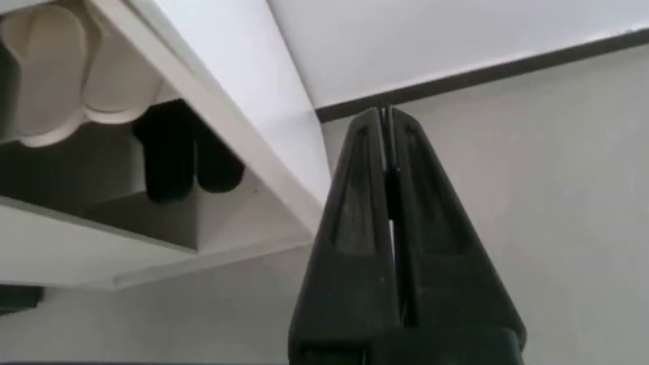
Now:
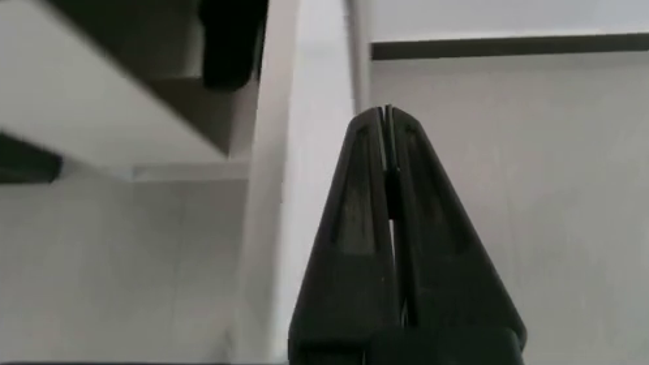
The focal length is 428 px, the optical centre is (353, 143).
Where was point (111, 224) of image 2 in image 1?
[99, 340]
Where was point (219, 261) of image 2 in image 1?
[212, 355]
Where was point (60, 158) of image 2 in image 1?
[39, 287]
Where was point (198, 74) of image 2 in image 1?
[145, 191]
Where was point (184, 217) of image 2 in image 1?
[169, 317]
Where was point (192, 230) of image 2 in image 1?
[179, 328]
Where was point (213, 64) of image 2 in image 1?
[153, 181]
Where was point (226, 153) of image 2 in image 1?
[194, 249]
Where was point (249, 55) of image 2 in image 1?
[186, 165]
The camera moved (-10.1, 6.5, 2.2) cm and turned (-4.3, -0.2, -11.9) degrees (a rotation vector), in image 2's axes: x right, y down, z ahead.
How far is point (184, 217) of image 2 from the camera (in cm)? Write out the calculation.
Same point in image 1: (169, 317)
Lens distortion: small
With the camera's turn undone = (169, 317) rotated by (4.3, 0.2, 11.9) degrees = (147, 241)
Shift in x = 147 − 184 = -37 px
Pixels from centre = 147 − 353 = -206 px
Depth = (focal length × move right − pixels from centre × move ahead) / shift = (428 × (-10.1) − (-206) × 2.2) / (-37) = (-4322.8 − (-453.2)) / (-37) = -3869.6 / (-37) = 104.6 cm
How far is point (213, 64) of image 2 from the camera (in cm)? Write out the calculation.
Same point in image 1: (153, 181)
Lens distortion: small
With the camera's turn undone = (153, 181) rotated by (4.3, 0.2, 11.9) degrees = (155, 107)
Shift in x = 155 − 213 = -58 px
Pixels from centre = 155 − 353 = -198 px
Depth = (focal length × move right − pixels from centre × move ahead) / shift = (428 × (-10.1) − (-198) × 2.2) / (-58) = (-4322.8 − (-435.6)) / (-58) = -3887.2 / (-58) = 67.0 cm
